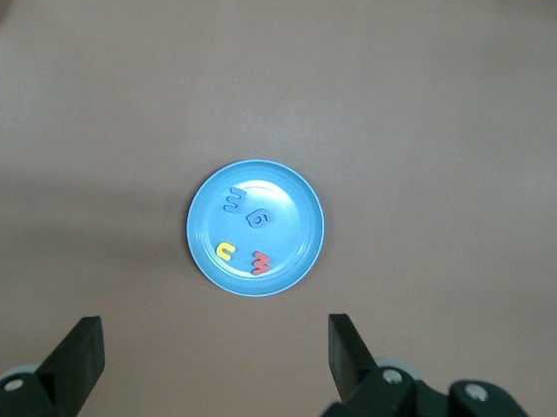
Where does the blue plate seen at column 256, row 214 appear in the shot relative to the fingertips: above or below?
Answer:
Above.
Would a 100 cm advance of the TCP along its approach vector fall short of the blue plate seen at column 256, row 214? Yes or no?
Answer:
No.
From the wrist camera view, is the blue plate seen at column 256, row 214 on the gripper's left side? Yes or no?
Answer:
No.
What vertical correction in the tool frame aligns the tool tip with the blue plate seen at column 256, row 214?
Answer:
Down: 3.6 cm.
